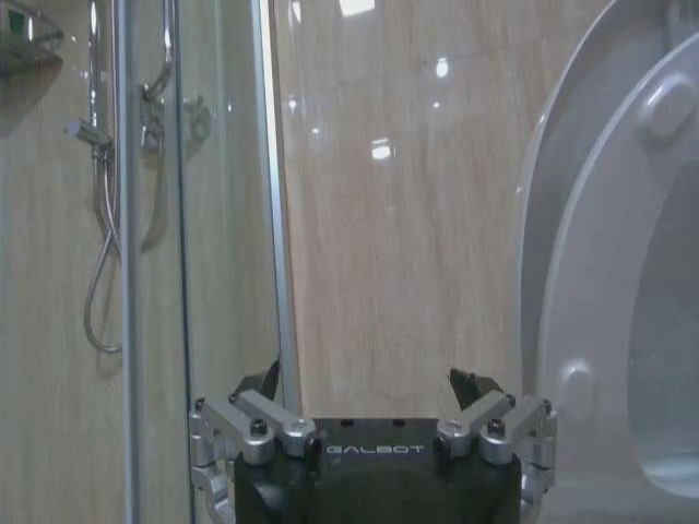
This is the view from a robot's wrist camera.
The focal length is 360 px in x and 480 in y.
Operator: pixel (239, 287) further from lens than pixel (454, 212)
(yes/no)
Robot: no
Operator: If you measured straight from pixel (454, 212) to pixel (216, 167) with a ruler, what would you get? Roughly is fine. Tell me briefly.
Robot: 54 cm or so.
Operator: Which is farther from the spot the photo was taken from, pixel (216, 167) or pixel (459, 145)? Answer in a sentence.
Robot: Pixel (459, 145) is farther.
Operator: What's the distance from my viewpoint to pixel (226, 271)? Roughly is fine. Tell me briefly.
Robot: About 62 cm.
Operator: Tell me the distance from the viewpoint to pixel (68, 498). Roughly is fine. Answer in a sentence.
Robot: That's 89 cm.
